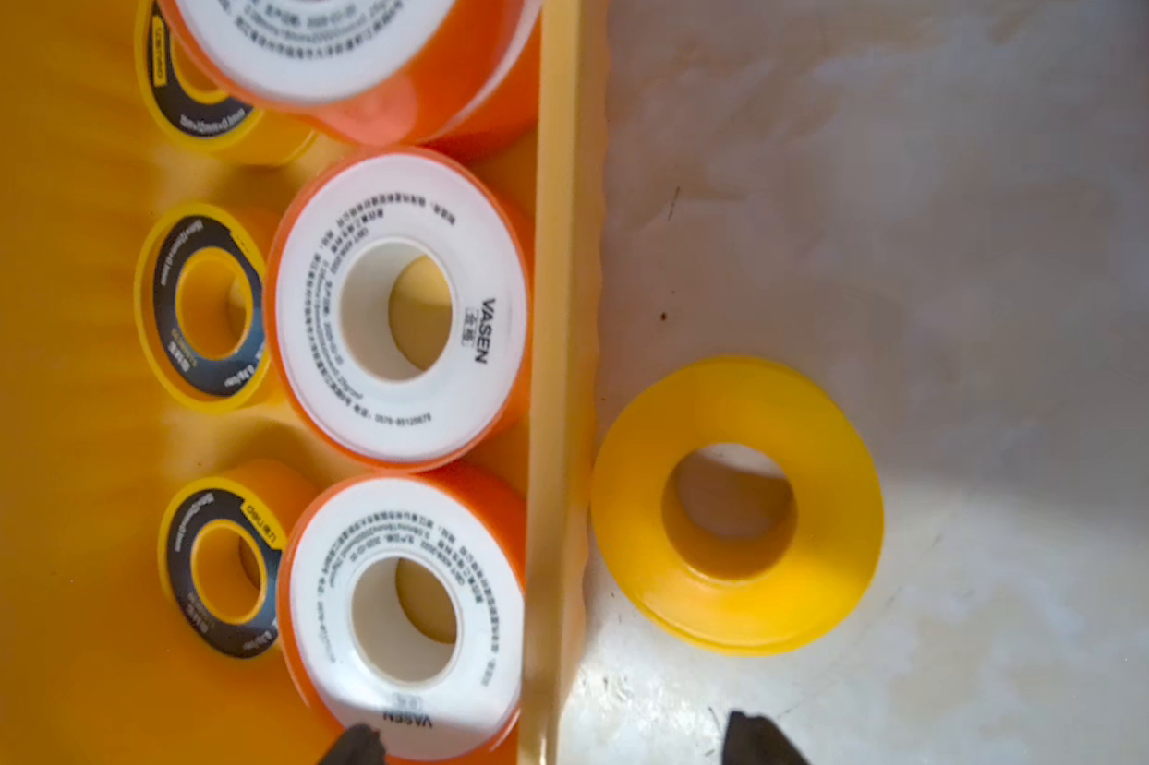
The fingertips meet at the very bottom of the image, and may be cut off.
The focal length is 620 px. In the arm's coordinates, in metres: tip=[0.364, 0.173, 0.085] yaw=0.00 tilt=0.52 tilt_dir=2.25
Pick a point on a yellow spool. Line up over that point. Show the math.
Yellow spool: pixel (758, 596)
Where the gripper would land: (655, 593)
Error right in the image ≈ 0.027 m
Error up in the image ≈ 0.011 m
Image right, in the arm's axes = (cos(yaw), sin(yaw)) = (cos(0.00), sin(0.00)) = (1.000, 0.000)
Image up, in the arm's axes = (-sin(yaw), cos(yaw)) = (0.000, 1.000)
Move = error right × image right + error up × image up = 0.027 × (1.000, 0.000) + 0.011 × (0.000, 1.000) = (0.027, 0.011) m
Target = tip + move = (0.364, 0.173) + (0.027, 0.011) = (0.391, 0.184) m
Length of the move = √(0.027² + 0.011²) = 0.029 m
Lined up already (within 0.02 m)? 0.029 ≥ 0.02, so no
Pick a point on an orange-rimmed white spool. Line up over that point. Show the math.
Orange-rimmed white spool: pixel (377, 58)
Where the gripper would land: (655, 593)
Error right in the image ≈ -0.043 m
Error up in the image ≈ 0.109 m
Image right, in the arm's axes = (cos(yaw), sin(yaw)) = (cos(0.00), sin(0.00)) = (1.000, 0.000)
Image up, in the arm's axes = (-sin(yaw), cos(yaw)) = (0.000, 1.000)
Move = error right × image right + error up × image up = -0.043 × (1.000, 0.000) + 0.109 × (0.000, 1.000) = (-0.043, 0.109) m
Target = tip + move = (0.364, 0.173) + (-0.043, 0.109) = (0.321, 0.282) m
Length of the move = √((-0.043)² + 0.109²) = 0.117 m
Lined up already (within 0.02 m)? 0.117 ≥ 0.02, so no
